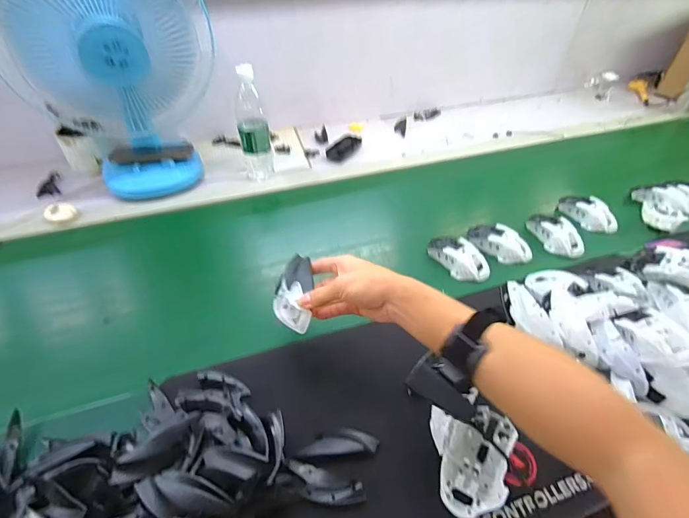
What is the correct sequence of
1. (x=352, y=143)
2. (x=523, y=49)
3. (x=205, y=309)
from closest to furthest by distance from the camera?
1. (x=352, y=143)
2. (x=523, y=49)
3. (x=205, y=309)

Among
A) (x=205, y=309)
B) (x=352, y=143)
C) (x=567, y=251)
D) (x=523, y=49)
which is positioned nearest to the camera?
(x=567, y=251)

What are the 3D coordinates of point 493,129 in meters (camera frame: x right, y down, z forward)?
(0.418, -0.362, 1.067)

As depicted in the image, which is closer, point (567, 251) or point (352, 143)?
point (567, 251)

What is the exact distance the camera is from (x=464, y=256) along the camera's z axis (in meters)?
0.657

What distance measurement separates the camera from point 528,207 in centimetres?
156.6

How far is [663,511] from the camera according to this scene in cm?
23.5

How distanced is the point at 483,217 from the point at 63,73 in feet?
4.891

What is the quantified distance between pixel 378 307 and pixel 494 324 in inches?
4.68

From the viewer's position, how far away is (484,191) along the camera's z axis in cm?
161.7

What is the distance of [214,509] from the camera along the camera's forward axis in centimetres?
36.5

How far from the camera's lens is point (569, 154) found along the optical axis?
1349mm

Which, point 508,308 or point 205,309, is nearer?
point 508,308

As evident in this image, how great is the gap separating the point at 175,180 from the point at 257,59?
0.430m

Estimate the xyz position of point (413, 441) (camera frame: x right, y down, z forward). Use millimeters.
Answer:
(81, 215, 451)

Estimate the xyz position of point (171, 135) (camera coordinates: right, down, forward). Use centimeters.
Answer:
(-42.8, -30.7, 94.8)

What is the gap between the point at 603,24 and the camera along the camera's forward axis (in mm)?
1160

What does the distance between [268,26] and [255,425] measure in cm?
95.8

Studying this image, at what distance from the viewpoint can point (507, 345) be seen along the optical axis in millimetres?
332

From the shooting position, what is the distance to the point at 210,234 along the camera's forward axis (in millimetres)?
1277

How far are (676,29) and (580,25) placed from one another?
0.305m

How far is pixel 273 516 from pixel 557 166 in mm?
1462

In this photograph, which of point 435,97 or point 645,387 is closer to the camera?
point 645,387
